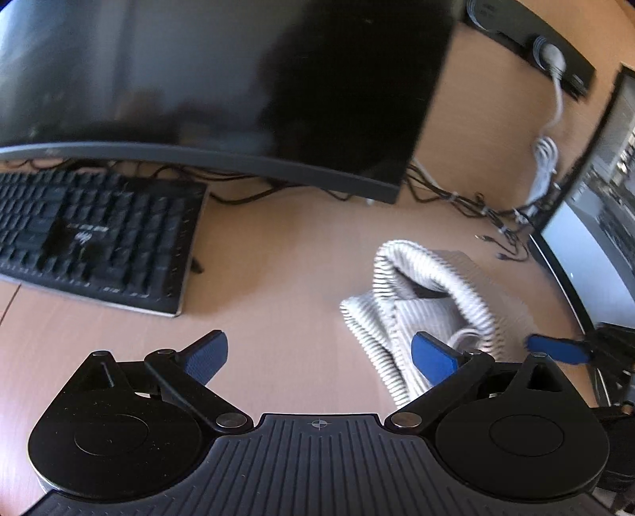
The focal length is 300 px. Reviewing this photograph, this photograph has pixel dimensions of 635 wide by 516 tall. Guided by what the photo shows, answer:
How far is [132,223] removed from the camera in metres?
0.225

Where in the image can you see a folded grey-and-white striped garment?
(421,298)

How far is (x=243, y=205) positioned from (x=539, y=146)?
0.493m

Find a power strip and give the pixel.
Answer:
(536,44)

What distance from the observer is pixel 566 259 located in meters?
0.366

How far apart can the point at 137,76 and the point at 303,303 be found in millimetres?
247

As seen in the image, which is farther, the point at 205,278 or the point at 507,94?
the point at 507,94

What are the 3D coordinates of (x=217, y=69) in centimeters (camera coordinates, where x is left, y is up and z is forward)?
(7.3, 14.5, 17.9)

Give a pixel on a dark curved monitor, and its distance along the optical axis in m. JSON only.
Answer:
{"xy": [238, 99], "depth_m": 0.195}

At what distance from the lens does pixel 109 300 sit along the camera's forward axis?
0.201 m

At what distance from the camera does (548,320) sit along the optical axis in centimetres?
33.4

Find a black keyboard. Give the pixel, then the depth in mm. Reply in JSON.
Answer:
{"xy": [91, 238], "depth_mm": 210}

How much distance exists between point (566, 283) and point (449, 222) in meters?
0.232

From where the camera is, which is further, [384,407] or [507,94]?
[507,94]

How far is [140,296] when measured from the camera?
206 mm

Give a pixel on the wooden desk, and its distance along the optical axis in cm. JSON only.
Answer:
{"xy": [278, 278], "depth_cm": 28.1}

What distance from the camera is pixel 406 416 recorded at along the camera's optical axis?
0.062 m

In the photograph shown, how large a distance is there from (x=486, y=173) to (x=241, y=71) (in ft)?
1.410

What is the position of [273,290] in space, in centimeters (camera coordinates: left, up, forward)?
(3.8, -2.3, 27.0)

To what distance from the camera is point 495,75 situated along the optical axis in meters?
0.316

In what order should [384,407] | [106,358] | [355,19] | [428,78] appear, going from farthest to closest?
[384,407], [428,78], [355,19], [106,358]

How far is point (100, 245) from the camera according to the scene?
210 millimetres

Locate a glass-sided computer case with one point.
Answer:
[595, 246]
